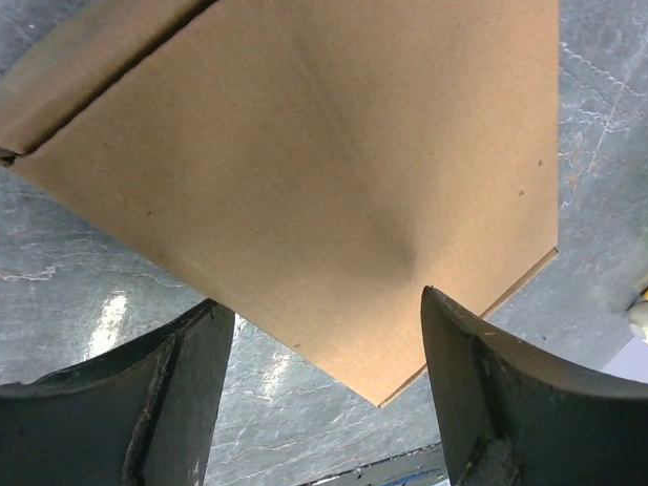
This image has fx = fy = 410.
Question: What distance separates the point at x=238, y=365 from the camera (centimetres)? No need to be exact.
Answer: 19

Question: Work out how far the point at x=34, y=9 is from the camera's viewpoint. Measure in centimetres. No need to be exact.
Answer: 9

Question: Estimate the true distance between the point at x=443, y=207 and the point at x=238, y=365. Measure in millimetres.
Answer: 120

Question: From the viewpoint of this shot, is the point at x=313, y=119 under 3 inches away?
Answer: No

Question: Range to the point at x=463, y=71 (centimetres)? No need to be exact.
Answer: 11

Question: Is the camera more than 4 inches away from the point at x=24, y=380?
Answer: Yes

